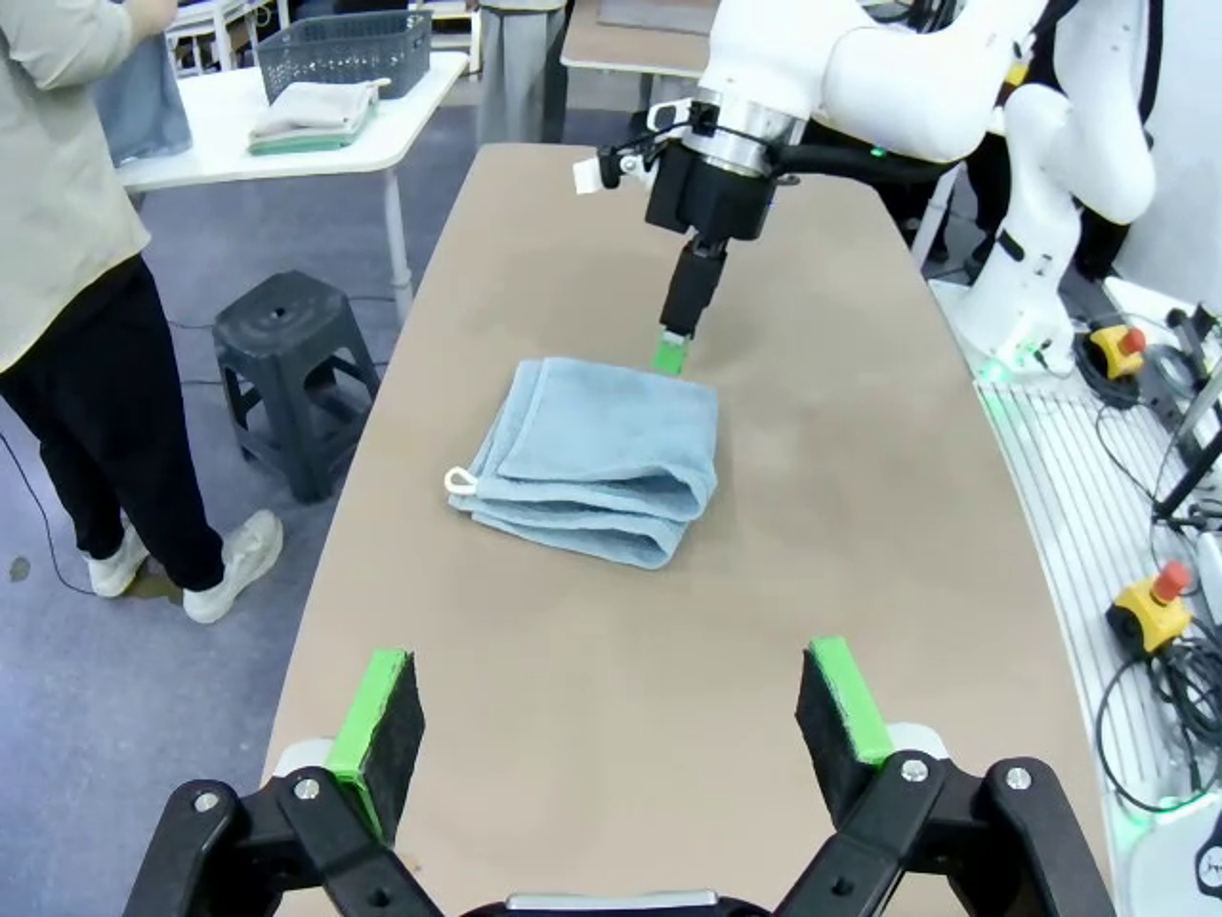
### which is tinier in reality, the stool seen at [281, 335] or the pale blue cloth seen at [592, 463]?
The pale blue cloth.

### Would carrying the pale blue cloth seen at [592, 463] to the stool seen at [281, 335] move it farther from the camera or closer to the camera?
Farther.

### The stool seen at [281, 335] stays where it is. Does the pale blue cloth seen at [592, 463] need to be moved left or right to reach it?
Left.

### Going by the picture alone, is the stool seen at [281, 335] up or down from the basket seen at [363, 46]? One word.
Down.

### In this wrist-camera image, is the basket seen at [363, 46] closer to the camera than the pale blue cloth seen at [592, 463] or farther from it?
Farther.

